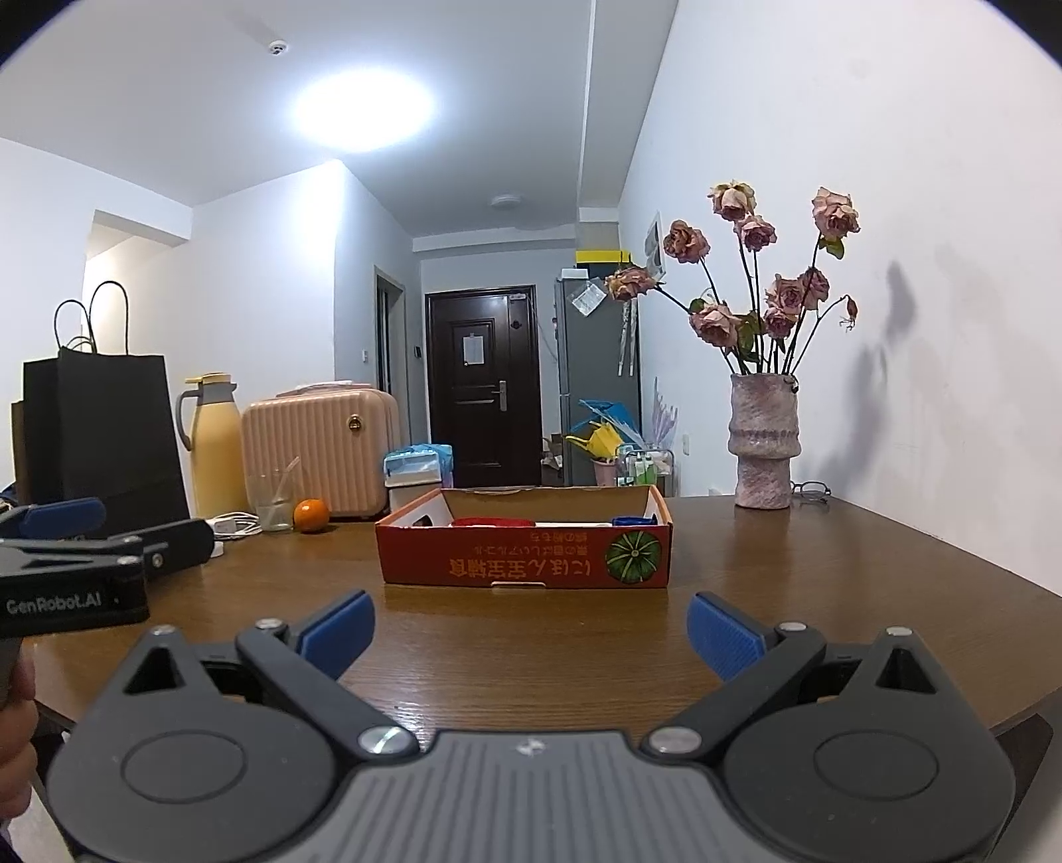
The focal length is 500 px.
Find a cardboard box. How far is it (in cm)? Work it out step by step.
Position in the image: (562, 552)
Endpoints: (377, 537), (671, 537)
Size in the image = 671 - 377 = 294 px
Physical size ≈ 32.1 cm
Distance from the camera = focal length * physical size / size in the image = 500 * 32.1 / 294 = 54.6 cm
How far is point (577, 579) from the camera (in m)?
0.512
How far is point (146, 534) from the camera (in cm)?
13.8
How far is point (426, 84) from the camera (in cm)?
198.4
